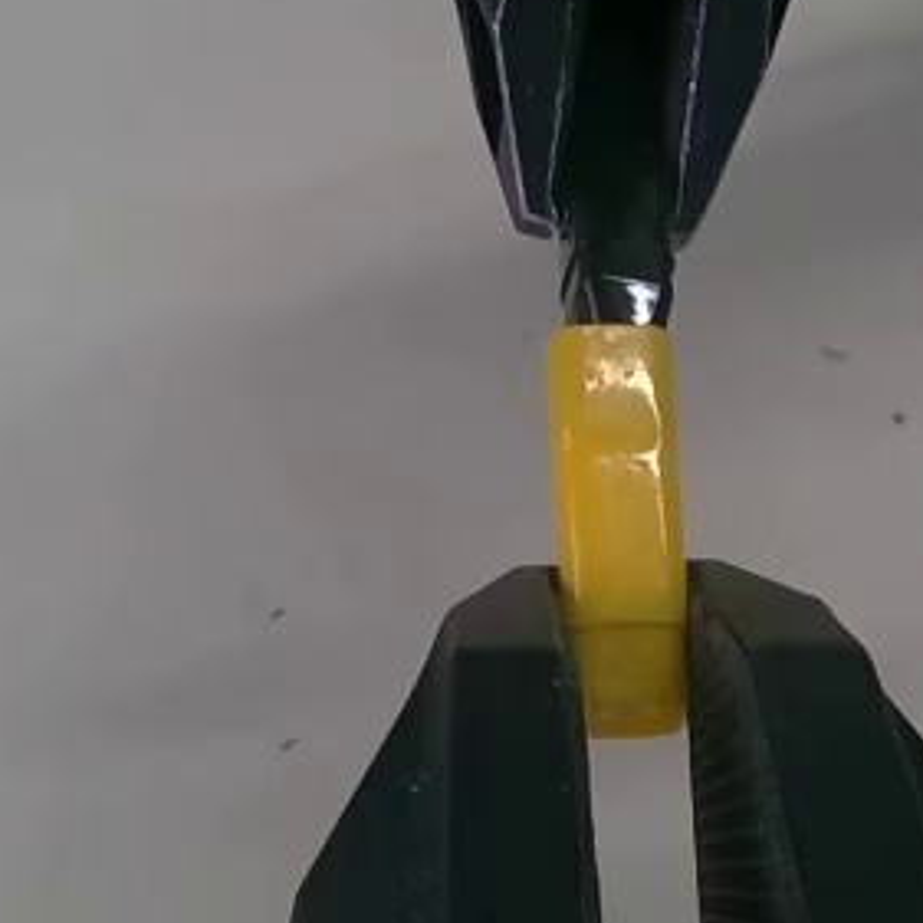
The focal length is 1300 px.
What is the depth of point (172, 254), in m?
0.306
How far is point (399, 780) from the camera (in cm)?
7.4
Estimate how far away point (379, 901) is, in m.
0.067
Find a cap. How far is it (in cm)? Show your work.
Location: (622, 497)
Endpoints: (609, 327), (629, 737)
Size in pixels = √((629 − 609)² + (737 − 327)²) = 410 px
Actual size ≈ 3.4 cm
Depth = focal length × actual size ÷ size in pixels = 1300 × 3.4 ÷ 410 = 10.8 cm
